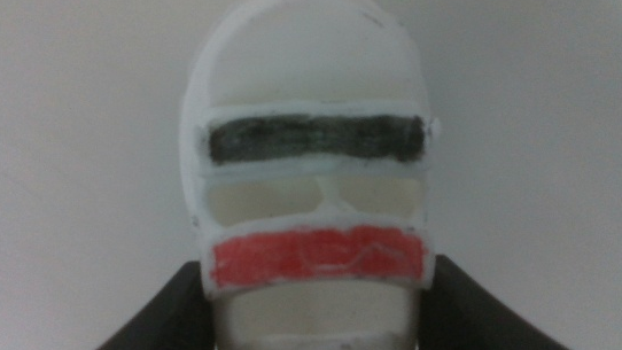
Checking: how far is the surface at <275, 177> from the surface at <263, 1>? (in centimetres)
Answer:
Somewhere around 3.9 cm.
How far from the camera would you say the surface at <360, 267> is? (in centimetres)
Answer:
The camera is 10.3 cm from the surface at <360, 267>.
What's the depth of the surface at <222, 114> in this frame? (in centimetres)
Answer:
The camera is 10.6 cm from the surface at <222, 114>.
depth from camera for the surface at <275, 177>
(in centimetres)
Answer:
It's roughly 10.5 cm from the lens.
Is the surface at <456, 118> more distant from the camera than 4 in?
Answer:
yep
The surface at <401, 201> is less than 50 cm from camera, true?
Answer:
yep
